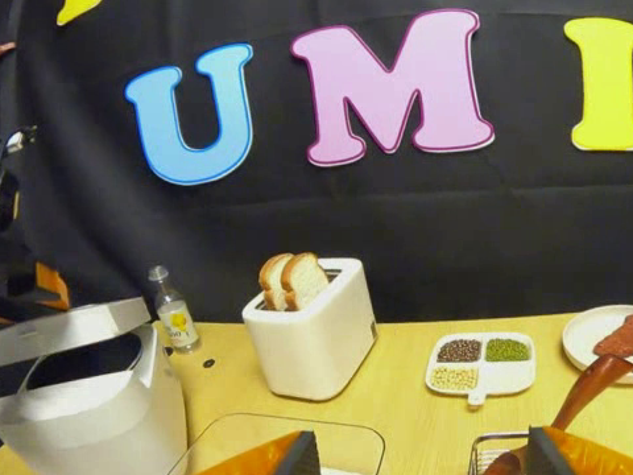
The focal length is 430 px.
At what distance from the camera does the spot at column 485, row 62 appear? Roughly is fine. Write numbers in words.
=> Sixty-eight centimetres.
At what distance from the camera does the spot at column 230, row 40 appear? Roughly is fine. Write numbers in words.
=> Eighty centimetres.
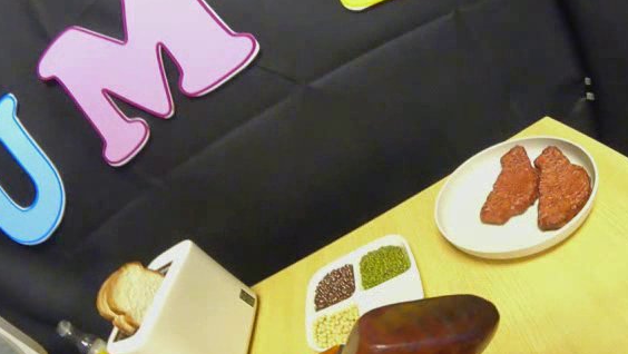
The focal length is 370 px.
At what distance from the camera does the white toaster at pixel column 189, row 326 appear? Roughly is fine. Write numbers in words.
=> Thirty-nine centimetres.
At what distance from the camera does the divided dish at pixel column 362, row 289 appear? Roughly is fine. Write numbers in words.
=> Forty centimetres.
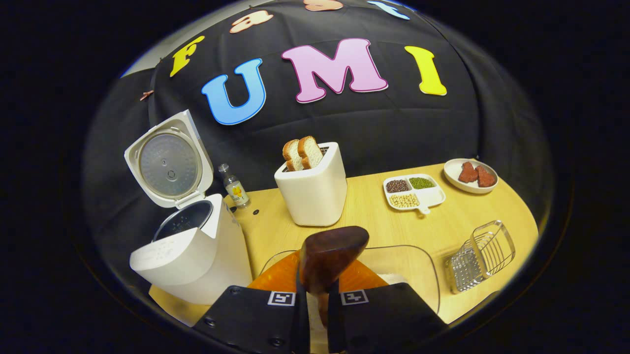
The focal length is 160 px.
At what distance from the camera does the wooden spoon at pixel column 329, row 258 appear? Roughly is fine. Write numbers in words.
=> Six centimetres.
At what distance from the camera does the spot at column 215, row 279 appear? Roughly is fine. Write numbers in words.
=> Fourteen centimetres.
